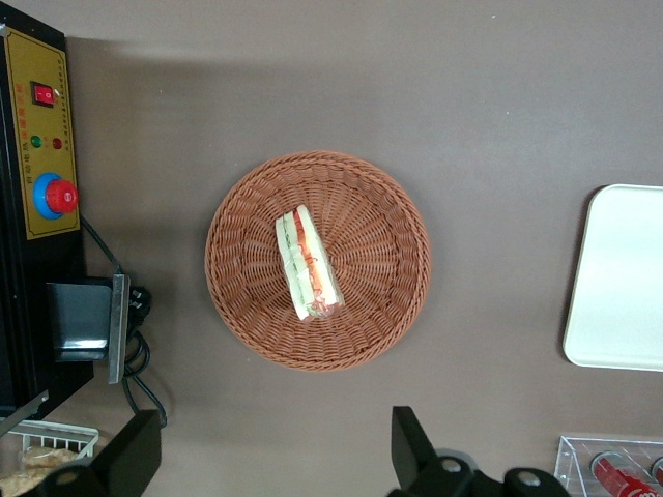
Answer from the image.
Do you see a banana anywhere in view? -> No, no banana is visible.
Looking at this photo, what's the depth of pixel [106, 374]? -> 61.9 cm.
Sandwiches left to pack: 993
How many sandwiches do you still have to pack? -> I still have 993 sandwiches left to pack.
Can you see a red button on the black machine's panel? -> Yes, there is one.
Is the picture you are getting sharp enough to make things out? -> Yes, the image is fairly clear and the main objects are in focus.
